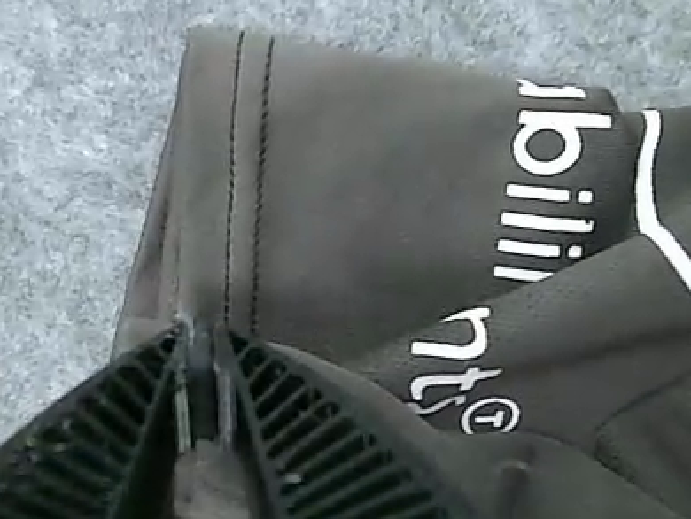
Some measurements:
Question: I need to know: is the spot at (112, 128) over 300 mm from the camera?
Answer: no

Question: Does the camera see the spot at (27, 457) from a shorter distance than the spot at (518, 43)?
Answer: yes

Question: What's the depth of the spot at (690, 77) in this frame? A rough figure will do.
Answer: ~195 mm

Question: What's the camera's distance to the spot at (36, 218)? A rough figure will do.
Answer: ~190 mm

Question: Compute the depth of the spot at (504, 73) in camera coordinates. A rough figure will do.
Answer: ~193 mm

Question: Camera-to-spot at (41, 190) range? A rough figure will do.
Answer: ~190 mm

